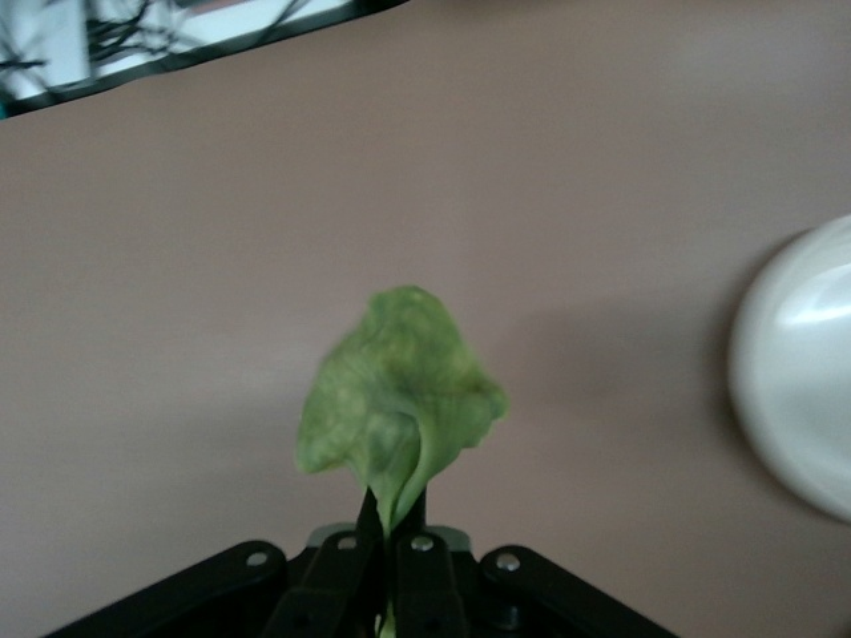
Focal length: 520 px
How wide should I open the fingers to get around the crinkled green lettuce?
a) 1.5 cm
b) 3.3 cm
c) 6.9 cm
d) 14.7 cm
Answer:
c
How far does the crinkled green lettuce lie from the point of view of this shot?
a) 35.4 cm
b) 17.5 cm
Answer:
b
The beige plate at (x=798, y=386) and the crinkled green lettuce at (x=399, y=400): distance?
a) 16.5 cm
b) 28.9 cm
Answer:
b
